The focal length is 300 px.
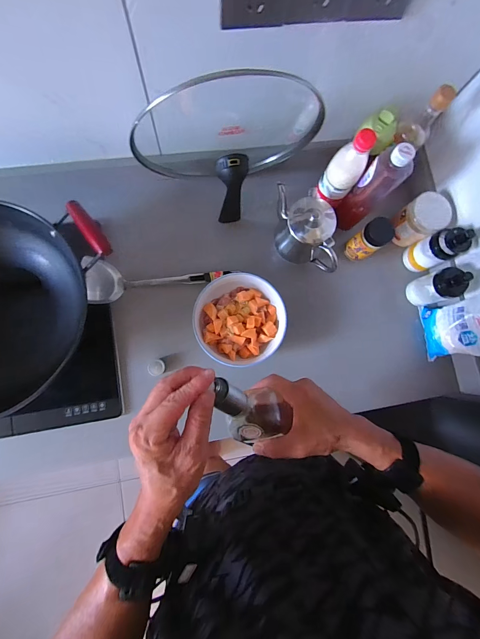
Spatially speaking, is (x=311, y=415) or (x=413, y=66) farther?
(x=413, y=66)

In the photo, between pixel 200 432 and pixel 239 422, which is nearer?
pixel 200 432

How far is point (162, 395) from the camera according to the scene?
0.972 ft

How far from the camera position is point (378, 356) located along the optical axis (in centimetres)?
84.2

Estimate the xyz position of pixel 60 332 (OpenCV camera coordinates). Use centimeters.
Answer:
(-31.7, 2.3, 52.6)

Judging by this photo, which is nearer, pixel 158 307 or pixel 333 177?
pixel 333 177

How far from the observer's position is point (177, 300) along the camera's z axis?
25.38 inches

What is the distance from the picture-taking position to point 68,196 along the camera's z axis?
718 millimetres

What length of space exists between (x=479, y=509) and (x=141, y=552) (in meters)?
0.366

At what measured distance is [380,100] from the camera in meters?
0.634

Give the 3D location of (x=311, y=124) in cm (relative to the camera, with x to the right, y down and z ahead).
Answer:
(13.0, -35.8, 54.4)

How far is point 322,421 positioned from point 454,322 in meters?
0.447

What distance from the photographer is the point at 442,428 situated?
1.362 meters

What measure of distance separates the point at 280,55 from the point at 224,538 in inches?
31.04

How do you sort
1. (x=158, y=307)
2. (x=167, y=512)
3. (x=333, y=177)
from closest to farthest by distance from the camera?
(x=167, y=512) < (x=333, y=177) < (x=158, y=307)

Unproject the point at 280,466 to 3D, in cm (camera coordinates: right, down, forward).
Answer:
(6.7, 24.3, 49.2)

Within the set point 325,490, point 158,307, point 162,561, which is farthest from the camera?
point 158,307

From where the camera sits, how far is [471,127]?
0.588 m

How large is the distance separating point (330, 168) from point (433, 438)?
4.251 feet

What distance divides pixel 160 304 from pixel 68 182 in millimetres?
384

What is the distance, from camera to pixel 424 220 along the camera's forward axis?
63.0cm

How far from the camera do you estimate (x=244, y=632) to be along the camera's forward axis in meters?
0.221

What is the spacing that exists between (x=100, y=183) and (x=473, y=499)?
3.067ft
